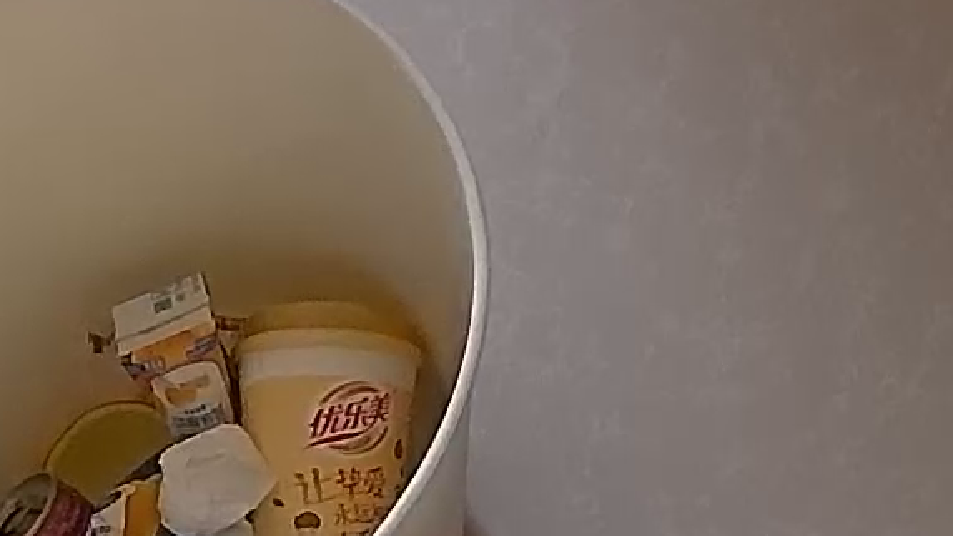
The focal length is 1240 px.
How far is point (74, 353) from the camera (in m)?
0.524
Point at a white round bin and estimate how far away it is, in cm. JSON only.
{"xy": [93, 134], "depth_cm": 45.2}
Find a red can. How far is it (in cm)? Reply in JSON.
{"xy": [37, 531], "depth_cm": 46.3}
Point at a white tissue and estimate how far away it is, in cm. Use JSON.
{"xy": [213, 478], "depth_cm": 47.3}
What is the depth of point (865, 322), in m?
0.604
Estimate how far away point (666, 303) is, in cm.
61.6
